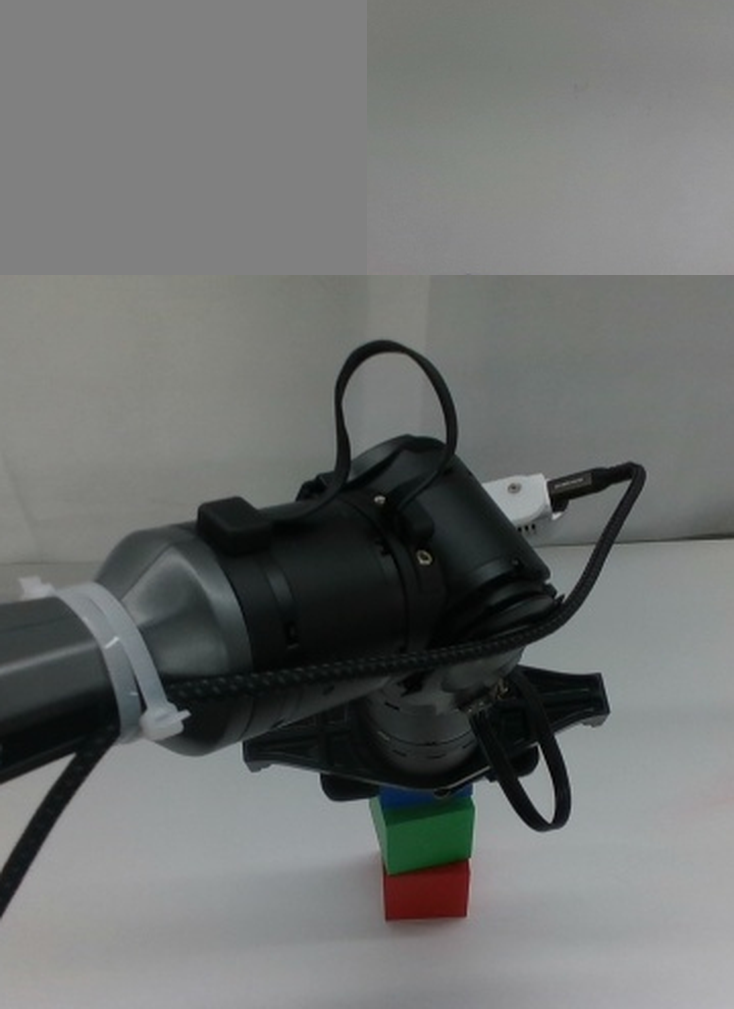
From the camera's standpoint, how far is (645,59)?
0.23 meters

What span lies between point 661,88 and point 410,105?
8.2cm

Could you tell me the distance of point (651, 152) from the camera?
23.1cm

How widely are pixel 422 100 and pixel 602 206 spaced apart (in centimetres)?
6.8

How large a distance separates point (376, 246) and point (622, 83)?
0.315 feet

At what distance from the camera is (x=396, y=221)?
0.22 metres

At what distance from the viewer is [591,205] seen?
228 mm

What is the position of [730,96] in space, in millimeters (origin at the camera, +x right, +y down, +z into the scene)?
(58, -13, 235)

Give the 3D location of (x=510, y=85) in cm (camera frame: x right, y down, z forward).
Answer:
(-1.3, -1.7, 22.8)

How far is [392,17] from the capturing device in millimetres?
225

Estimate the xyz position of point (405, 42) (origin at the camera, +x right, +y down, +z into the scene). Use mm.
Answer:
(-47, -31, 225)

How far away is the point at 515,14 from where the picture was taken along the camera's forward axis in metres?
0.23

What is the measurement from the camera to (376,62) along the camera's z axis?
0.22m

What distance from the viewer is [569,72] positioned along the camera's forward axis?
23.0 cm

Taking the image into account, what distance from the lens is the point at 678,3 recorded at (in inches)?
9.26

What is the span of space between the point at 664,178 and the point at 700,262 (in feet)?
0.10

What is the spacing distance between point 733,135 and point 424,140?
0.329ft
